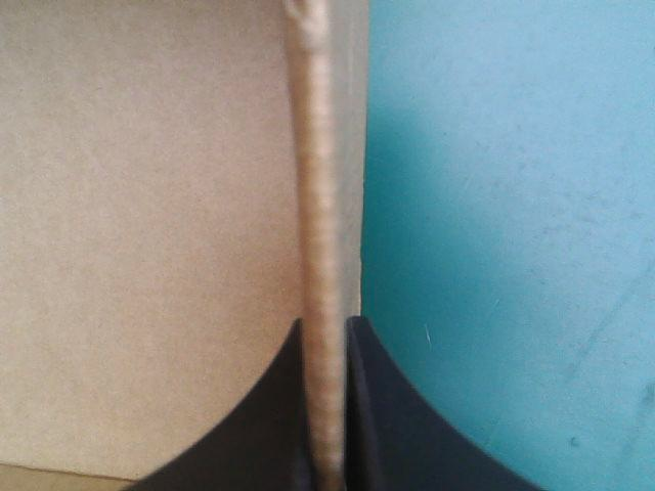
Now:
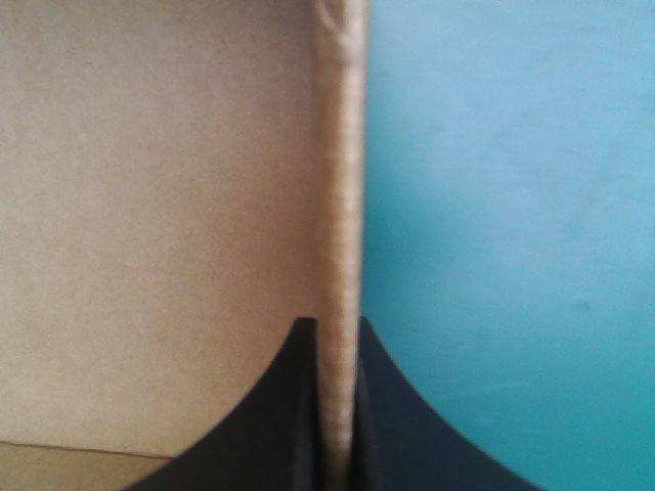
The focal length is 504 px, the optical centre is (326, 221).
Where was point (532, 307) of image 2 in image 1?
[528, 425]
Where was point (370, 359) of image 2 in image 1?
on the gripper
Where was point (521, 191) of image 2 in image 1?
[534, 329]
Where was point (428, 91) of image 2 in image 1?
[475, 237]
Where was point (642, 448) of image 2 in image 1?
out of view
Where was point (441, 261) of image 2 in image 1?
[461, 366]
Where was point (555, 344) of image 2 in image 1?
[542, 462]
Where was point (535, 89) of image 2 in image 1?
[558, 255]
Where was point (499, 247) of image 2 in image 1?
[510, 368]
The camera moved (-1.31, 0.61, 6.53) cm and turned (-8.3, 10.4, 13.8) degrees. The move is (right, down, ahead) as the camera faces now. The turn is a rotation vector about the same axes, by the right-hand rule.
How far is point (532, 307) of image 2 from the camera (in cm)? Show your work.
Match in image 1: (528, 425)
Lens distortion: small
Corrected for the turn = (528, 425) rotated by (8.3, -10.4, -13.8) degrees = (453, 298)
Shift in x = 453 - 532 = -79 px
Pixels from centre = 453 - 326 = 127 px
Depth = (focal length * move right - pixels from centre * move ahead) / shift = (504 * (-1.31) - 127 * 6.53) / (-79) = (-660.24 - 829.31) / (-79) = -1489.55 / (-79) = 18.9 cm
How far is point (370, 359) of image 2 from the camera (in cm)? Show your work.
Match in image 1: it moves with the camera, so can't triangulate
Depth: about 9.8 cm
